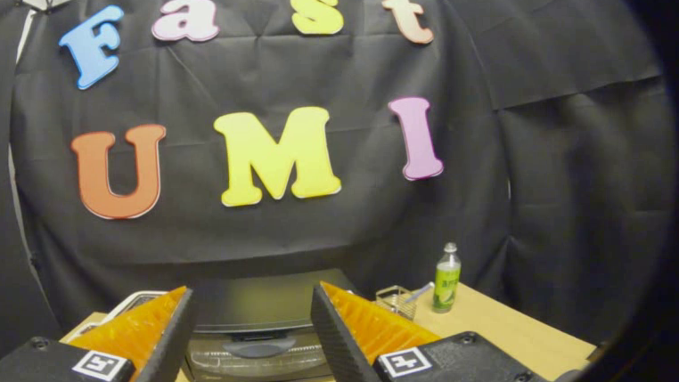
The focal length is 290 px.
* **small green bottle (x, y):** <446, 279>
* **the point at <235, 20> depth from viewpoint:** 78cm
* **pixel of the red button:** not in this picture
